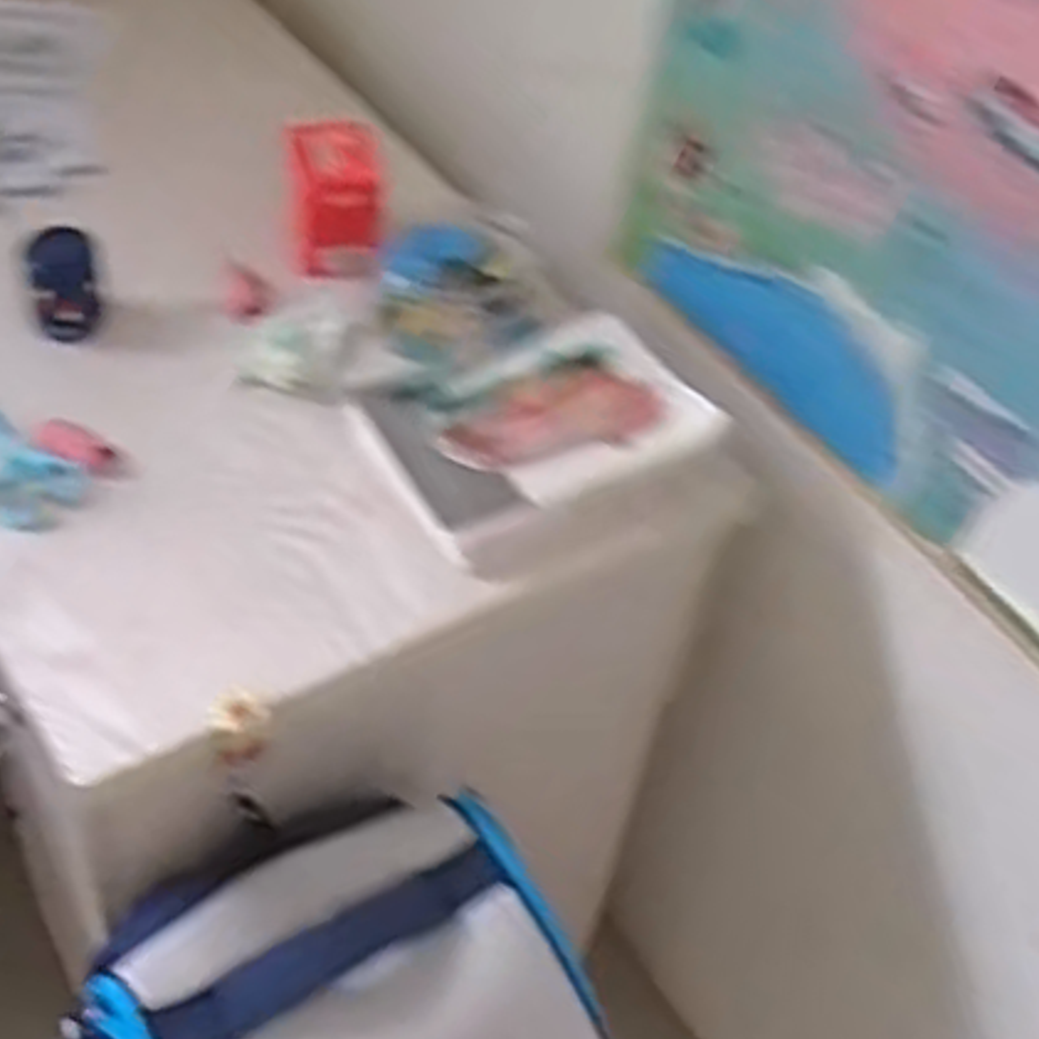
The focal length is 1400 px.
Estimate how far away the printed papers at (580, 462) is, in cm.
91.8
